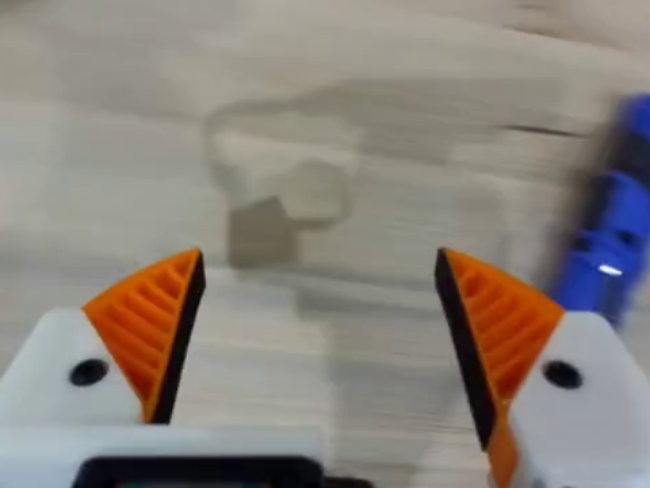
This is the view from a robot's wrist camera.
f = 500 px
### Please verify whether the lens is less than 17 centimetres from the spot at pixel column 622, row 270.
no

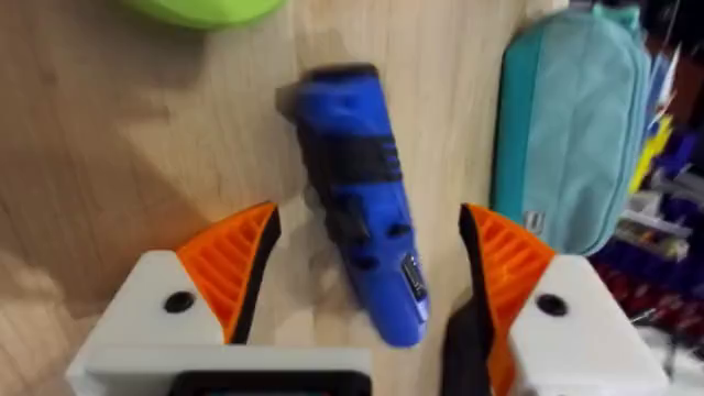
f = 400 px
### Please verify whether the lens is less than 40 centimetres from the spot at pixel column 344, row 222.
yes

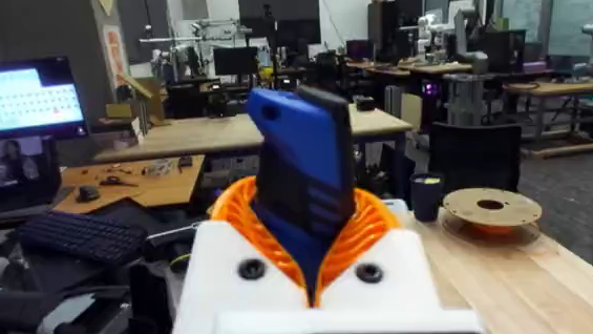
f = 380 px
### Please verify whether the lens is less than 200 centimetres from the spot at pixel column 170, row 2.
no

